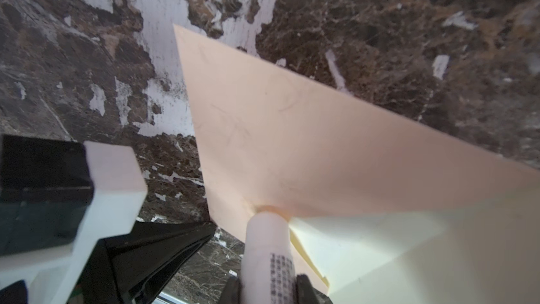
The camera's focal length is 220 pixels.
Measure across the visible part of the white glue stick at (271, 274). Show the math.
Physical size ~ 2.3 cm
Edges: (240, 274), (295, 274)
Size in pixels = 295 - 240 = 55 px
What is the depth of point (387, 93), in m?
0.12
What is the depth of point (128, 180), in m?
0.10
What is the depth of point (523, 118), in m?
0.12
